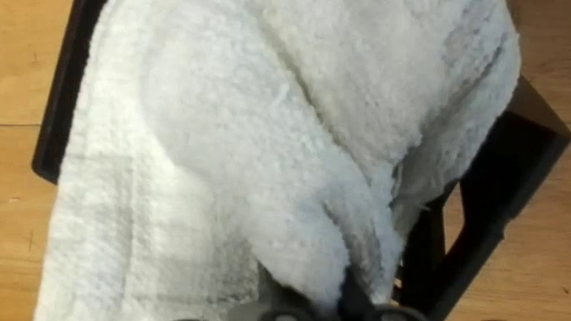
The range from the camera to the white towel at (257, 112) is 13.7 centimetres.
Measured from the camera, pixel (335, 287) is 13.7 centimetres away.
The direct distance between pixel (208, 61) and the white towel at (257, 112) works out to 1.6 centimetres.
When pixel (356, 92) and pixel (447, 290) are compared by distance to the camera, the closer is pixel (356, 92).
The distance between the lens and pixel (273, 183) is 13.5 centimetres.
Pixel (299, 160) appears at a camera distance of 13.6 centimetres.
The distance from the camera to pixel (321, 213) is 13.7 centimetres.
